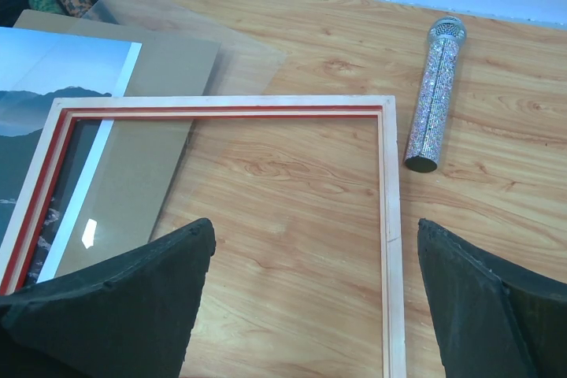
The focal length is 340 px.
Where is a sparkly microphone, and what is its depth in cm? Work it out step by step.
Pixel: (446, 35)
Opposite edges: (419, 90), (449, 97)
Span in pixels = √((449 − 419)² + (97 − 90)²) = 31 px
Actual span ≈ 3.8 cm
Depth = focal length × actual span / span in pixels = 340 × 3.8 / 31 = 41.7 cm
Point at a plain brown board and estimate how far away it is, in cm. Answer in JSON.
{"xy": [124, 200], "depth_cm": 41.1}
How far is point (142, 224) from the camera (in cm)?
40.1
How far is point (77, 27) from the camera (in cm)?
49.6
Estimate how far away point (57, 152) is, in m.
0.417
